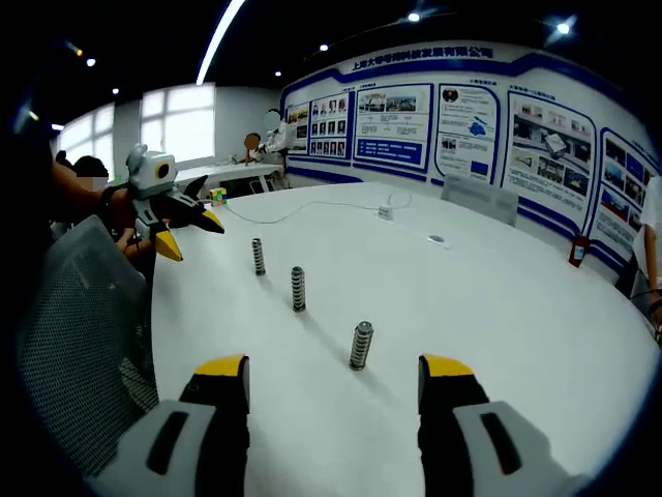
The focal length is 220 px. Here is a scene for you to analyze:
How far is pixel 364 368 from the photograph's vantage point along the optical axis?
0.194m

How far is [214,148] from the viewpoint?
3580 mm

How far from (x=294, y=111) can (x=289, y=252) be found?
445.4 centimetres

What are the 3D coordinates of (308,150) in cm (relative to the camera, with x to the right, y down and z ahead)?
(-47.6, -193.6, 367.2)

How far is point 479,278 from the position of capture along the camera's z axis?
34.9cm

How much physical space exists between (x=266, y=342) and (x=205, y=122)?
4756 mm

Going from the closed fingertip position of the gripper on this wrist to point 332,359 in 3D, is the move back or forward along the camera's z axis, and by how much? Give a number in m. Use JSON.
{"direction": "forward", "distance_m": 0.076}

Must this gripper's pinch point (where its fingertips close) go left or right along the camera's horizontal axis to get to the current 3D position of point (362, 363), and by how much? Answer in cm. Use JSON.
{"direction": "right", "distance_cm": 2.3}

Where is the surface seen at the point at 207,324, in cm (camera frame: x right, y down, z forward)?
(-15.5, 8.4, 22.4)

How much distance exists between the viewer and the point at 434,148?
190.6 centimetres

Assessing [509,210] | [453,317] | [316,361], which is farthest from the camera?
[509,210]

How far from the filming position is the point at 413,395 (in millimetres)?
163

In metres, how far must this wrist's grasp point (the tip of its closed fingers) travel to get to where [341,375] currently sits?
0.079

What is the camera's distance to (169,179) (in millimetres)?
237

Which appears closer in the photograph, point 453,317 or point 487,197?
point 453,317

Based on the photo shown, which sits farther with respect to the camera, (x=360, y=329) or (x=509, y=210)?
(x=509, y=210)

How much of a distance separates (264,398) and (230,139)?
482.4 cm

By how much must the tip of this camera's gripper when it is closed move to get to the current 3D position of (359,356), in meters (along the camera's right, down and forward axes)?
(0.019, 0.030, 0.058)

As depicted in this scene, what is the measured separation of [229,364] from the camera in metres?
0.083

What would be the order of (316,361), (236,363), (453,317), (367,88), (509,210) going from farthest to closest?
(367,88), (509,210), (453,317), (316,361), (236,363)

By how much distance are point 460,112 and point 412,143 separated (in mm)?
700

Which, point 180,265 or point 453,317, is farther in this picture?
point 180,265

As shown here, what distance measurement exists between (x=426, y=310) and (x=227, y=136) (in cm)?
480.0

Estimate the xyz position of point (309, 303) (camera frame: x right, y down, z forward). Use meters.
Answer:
(-0.032, 0.062, 0.278)

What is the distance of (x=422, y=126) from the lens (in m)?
1.905

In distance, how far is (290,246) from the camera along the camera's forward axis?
421 mm

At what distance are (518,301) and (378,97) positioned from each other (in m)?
2.819
